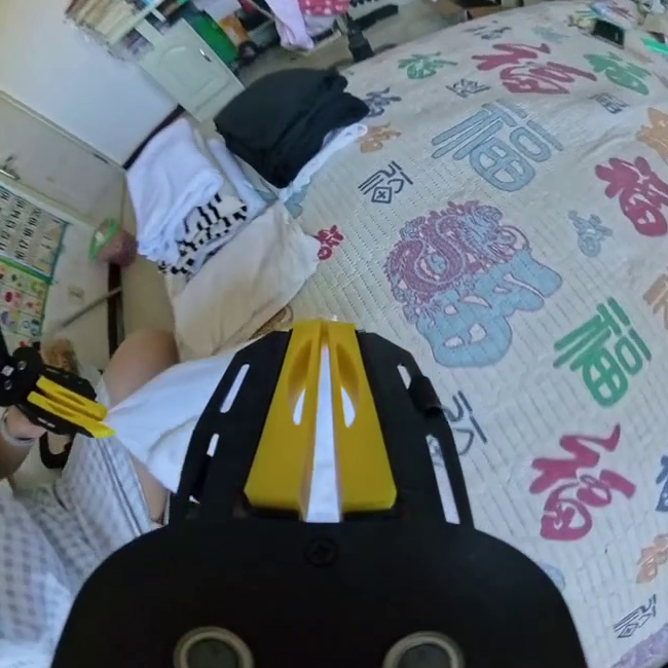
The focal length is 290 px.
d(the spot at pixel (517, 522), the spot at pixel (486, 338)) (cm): 18
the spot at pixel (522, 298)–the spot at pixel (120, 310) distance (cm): 173
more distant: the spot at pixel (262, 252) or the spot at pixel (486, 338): spot at pixel (262, 252)
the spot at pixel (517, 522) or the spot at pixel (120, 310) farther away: spot at pixel (120, 310)
